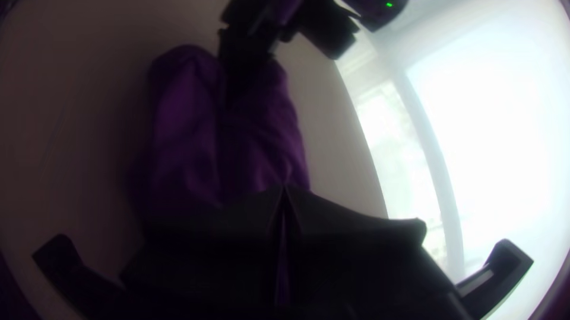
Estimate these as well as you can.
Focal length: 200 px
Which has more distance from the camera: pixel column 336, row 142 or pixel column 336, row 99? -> pixel column 336, row 99
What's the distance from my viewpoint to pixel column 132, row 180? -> 11.8 cm
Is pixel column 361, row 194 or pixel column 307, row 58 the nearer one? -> pixel column 361, row 194
